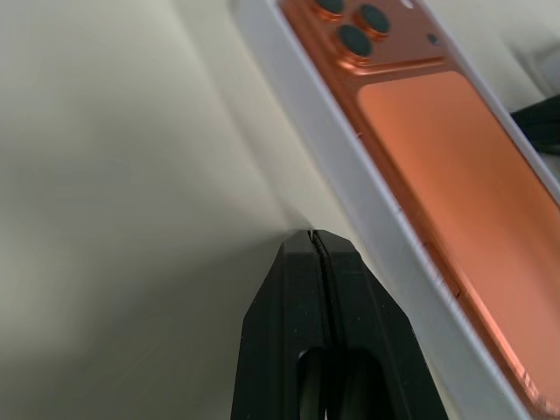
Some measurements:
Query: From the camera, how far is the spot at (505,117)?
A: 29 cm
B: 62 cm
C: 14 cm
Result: C
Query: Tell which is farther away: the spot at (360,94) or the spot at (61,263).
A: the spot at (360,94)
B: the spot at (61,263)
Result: A
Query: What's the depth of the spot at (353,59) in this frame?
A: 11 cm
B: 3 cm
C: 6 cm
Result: A
